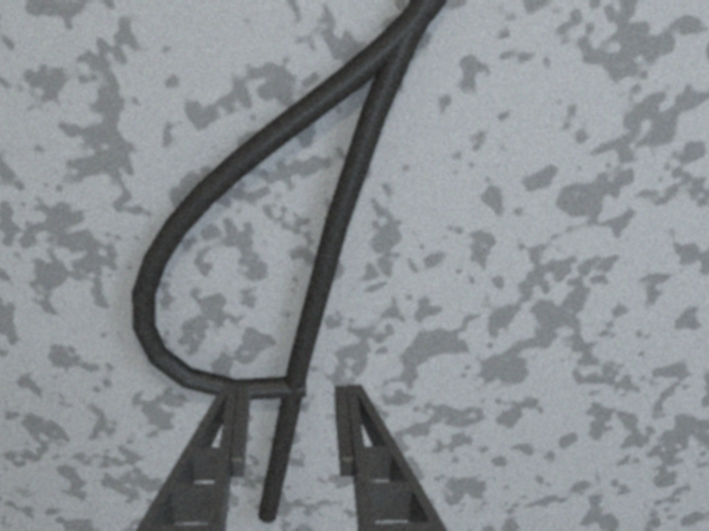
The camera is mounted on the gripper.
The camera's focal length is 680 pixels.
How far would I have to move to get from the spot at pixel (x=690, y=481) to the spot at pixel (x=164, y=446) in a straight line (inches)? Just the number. 6.7
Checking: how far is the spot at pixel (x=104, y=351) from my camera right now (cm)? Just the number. 19.5
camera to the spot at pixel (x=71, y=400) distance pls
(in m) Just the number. 0.203
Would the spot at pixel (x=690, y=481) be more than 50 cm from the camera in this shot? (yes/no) No.
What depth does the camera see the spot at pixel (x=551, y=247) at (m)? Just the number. 0.183
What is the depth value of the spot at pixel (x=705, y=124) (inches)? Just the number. 6.6
